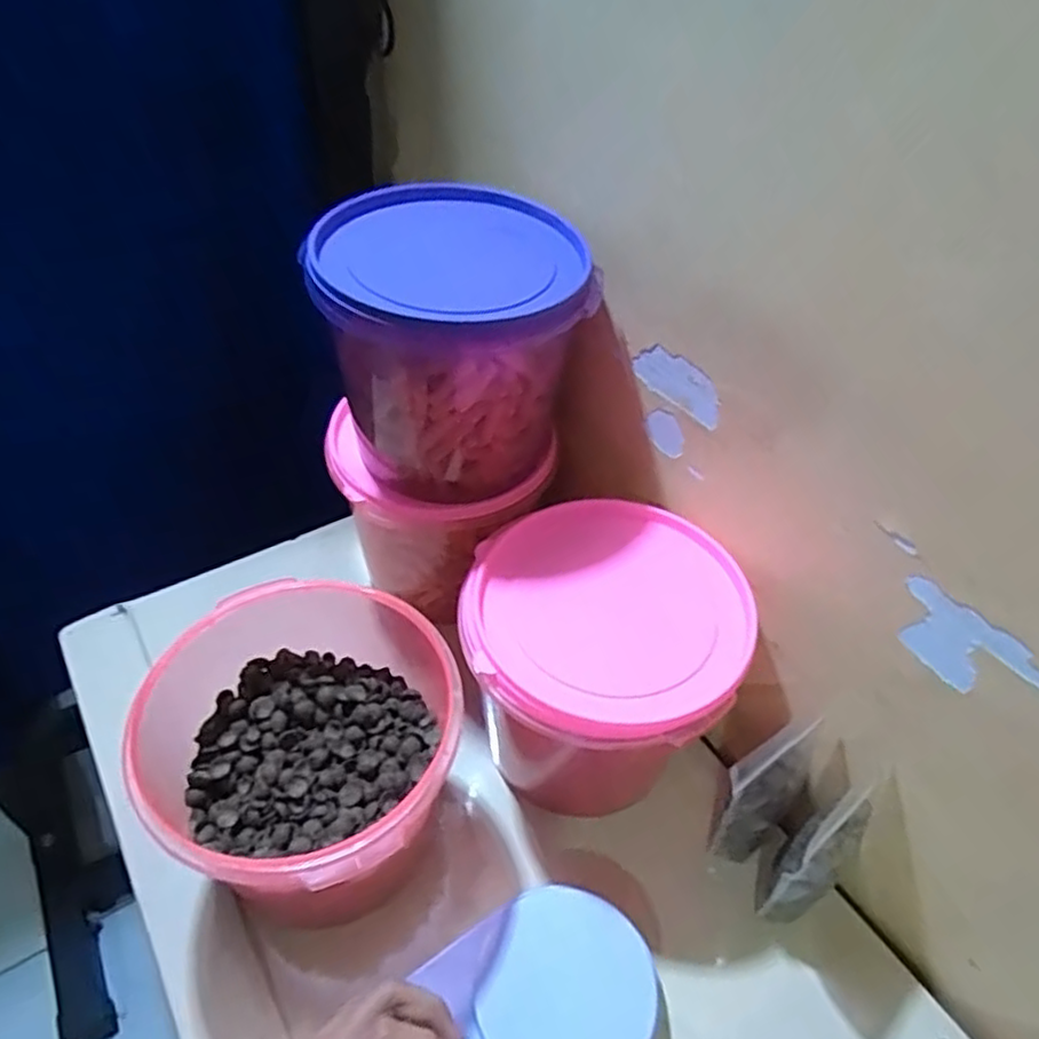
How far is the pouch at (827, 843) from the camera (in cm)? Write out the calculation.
Edge pixels: (882, 781), (768, 920)
Physical size: about 13.4 cm
Size in the image = sqrt((882 - 768)^2 + (920 - 781)^2) = 180 px
Focal length: about 720 px
Depth = focal length * physical size / size in the image = 720 * 13.4 / 180 = 53.6 cm
